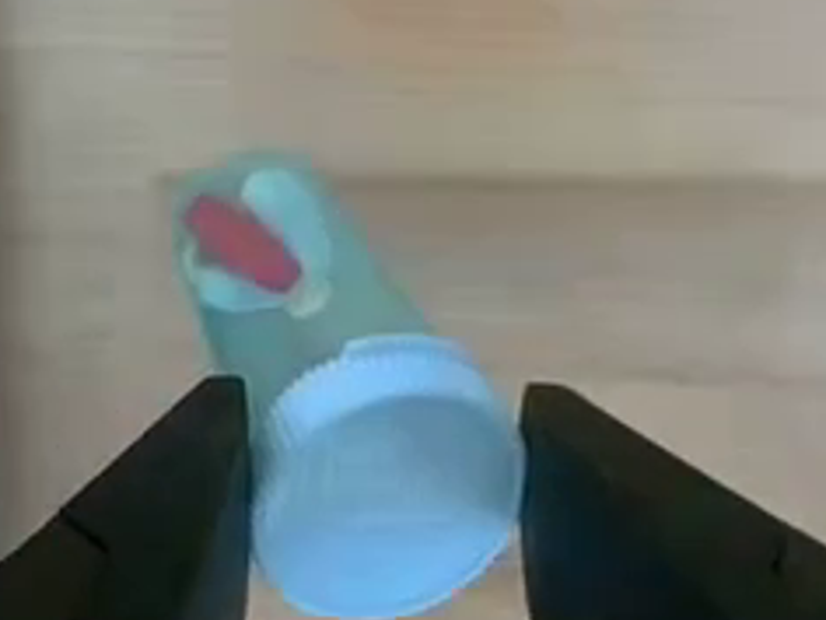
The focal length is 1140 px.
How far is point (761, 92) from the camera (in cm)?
16.1
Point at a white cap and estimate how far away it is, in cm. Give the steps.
Pixel: (390, 488)
Edges: (388, 338), (388, 618)
Size in the image = 618 - 338 = 280 px
Physical size ≈ 2.6 cm
Depth = focal length * physical size / size in the image = 1140 * 2.6 / 280 = 10.6 cm
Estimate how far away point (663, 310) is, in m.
0.170
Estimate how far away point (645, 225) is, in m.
0.168
